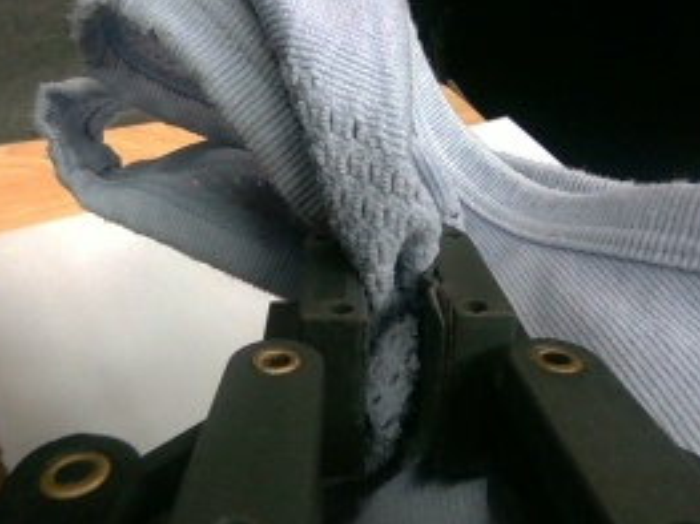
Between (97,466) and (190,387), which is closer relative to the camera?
(97,466)

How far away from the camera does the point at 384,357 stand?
9.4 centimetres

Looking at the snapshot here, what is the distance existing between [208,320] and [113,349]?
0.188 feet

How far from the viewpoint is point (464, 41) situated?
1.413m

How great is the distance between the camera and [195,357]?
0.328 m

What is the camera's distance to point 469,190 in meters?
0.139

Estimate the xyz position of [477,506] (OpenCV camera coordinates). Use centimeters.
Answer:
(1.9, 3.7, 8.8)

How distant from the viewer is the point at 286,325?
0.287ft

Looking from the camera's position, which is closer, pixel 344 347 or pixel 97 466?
pixel 97 466

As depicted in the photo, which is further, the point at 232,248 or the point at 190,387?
the point at 190,387

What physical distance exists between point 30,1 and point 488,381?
183.6 centimetres

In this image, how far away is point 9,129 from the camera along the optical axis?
120.8 centimetres

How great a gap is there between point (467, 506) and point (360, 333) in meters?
0.033

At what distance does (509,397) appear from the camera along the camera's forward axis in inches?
2.90

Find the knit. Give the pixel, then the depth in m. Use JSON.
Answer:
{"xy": [350, 155], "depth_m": 0.091}

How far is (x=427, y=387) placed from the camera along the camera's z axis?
0.088 meters

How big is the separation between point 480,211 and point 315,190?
5.3 cm

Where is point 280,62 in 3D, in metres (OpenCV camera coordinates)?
(-0.011, -0.032, 0.092)
